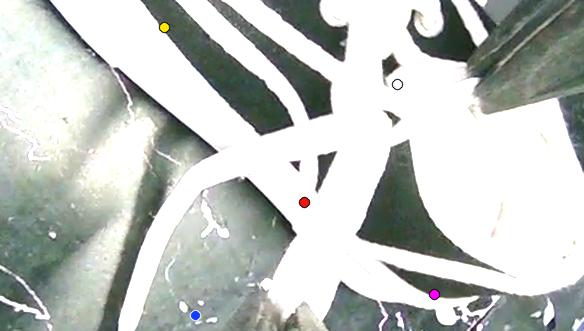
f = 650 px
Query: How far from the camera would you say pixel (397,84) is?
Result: approx. 17.6 cm
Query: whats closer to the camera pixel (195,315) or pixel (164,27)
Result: pixel (164,27)
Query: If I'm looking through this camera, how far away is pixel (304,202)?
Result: approx. 20.7 cm
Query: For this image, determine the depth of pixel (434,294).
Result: approx. 22.2 cm
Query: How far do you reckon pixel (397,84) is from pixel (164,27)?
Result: approx. 6.3 cm
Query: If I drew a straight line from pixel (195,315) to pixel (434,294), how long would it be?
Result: approx. 8.5 cm
